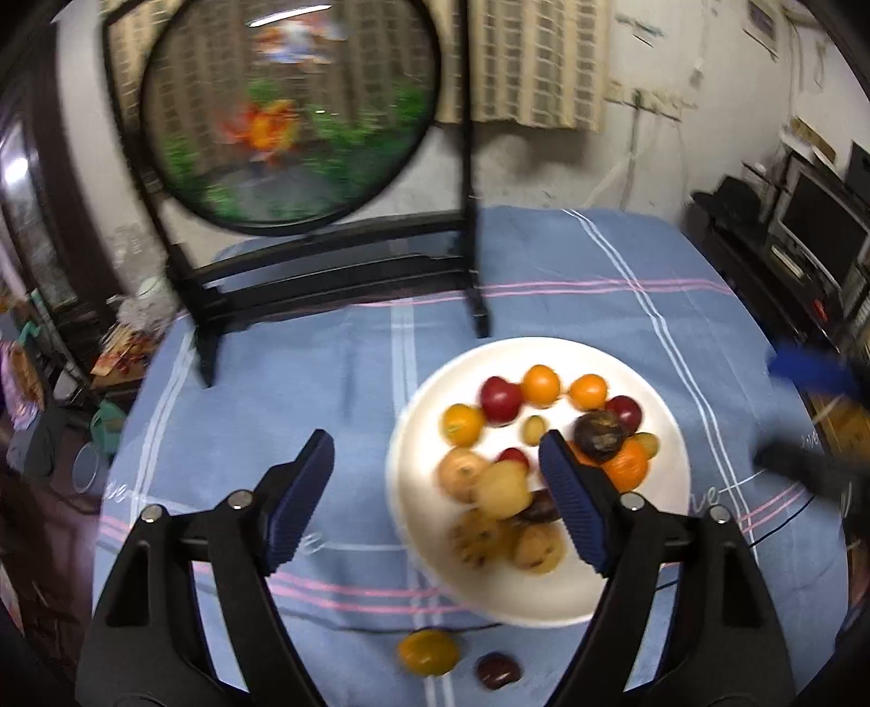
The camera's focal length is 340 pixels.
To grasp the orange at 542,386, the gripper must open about 3.5 centimeters.
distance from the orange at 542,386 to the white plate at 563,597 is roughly 18.0 centimeters
